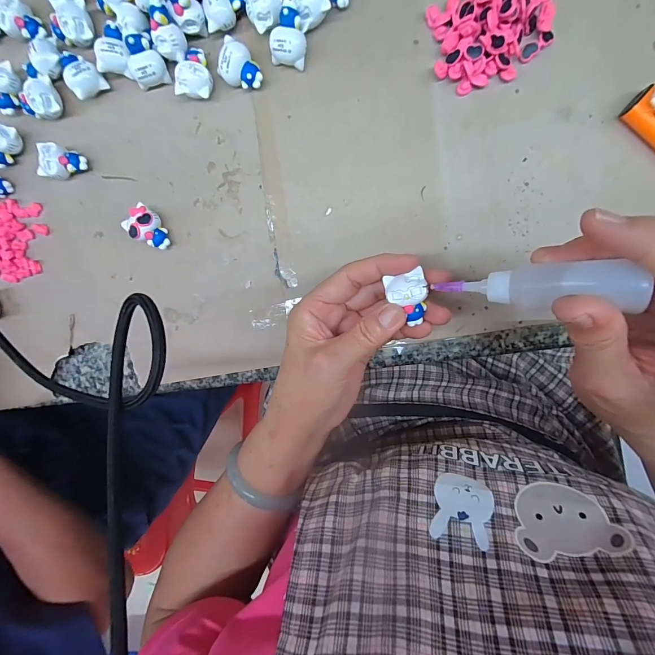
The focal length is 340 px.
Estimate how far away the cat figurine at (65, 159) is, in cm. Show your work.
Endpoints: (37, 161), (88, 162)
Real size ~ 4.0 cm
Apparent size = sqrt((88 - 37)**2 + (162 - 161)**2) = 51 px
Distance = focal length * real size / apparent size = 340 * 4.0 / 51 = 26.7 cm
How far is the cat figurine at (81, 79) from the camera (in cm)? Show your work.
Endpoints: (63, 53), (97, 96)
Real size ~ 4.1 cm
Apparent size = sqrt((97 - 63)**2 + (96 - 53)**2) = 55 px
Distance = focal length * real size / apparent size = 340 * 4.1 / 55 = 25.3 cm
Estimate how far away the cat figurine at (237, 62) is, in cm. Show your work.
Endpoints: (231, 36), (231, 86)
Real size ~ 3.6 cm
Apparent size = 86 - 36 = 50 px
Distance = focal length * real size / apparent size = 340 * 3.6 / 50 = 24.5 cm
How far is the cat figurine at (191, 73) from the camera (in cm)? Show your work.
Endpoints: (193, 47), (193, 99)
Real size ~ 3.8 cm
Apparent size = 99 - 47 = 52 px
Distance = focal length * real size / apparent size = 340 * 3.8 / 52 = 24.8 cm
